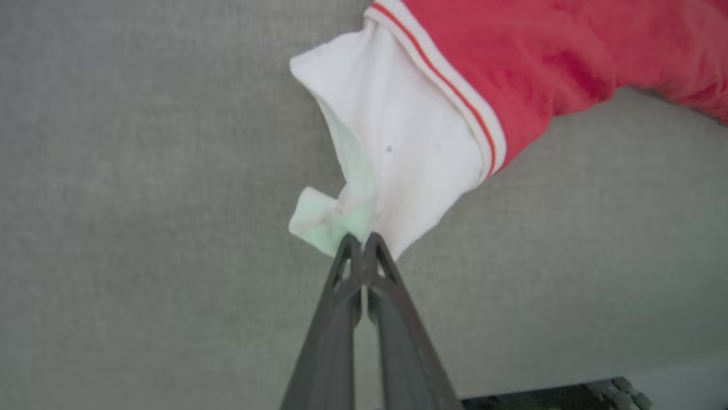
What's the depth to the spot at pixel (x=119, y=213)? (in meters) 0.155 m
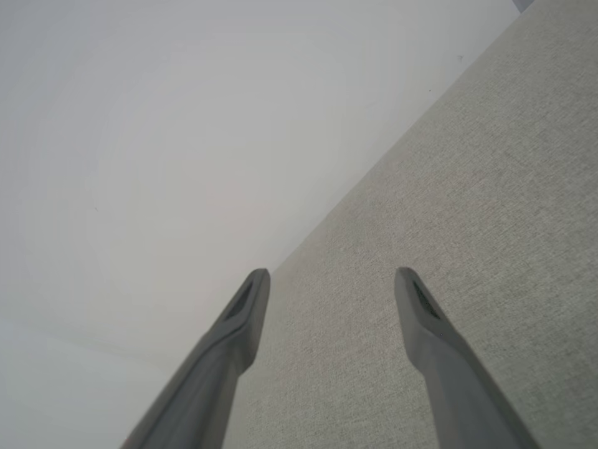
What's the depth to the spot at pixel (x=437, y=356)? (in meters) 0.072 m
